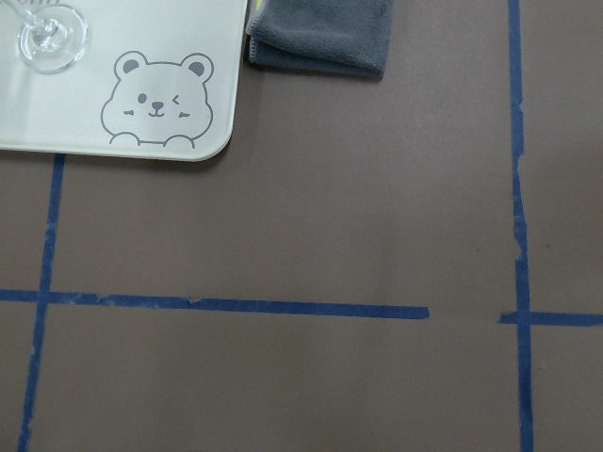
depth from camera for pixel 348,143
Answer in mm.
375 millimetres

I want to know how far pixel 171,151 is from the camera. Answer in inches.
15.1 inches

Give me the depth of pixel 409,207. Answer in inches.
14.2 inches

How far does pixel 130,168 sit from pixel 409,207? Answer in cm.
24.5 centimetres

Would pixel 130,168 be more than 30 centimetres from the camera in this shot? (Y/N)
Y

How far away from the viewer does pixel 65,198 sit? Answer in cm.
38.7 centimetres

